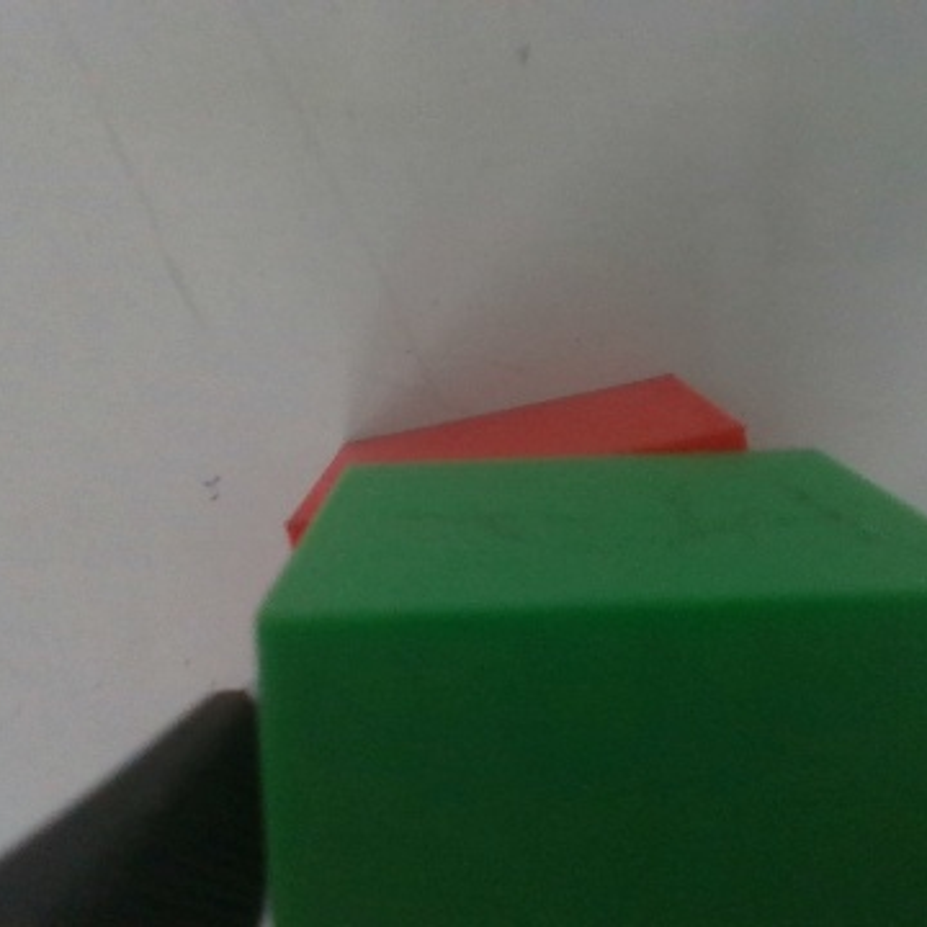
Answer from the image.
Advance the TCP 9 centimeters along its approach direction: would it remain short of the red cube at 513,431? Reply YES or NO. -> NO
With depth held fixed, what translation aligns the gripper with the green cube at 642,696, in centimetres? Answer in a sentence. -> To point right at the green cube at 642,696, I need to shift 0.2 centimeters right and 2.2 centimeters up.
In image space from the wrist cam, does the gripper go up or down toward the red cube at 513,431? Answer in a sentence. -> In my own camera frame, to point at the red cube at 513,431 I have to go up.
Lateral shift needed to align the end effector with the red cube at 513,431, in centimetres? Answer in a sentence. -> The left-right offset of the red cube at 513,431 with respect to the end effector is 1.1 centimeters left.
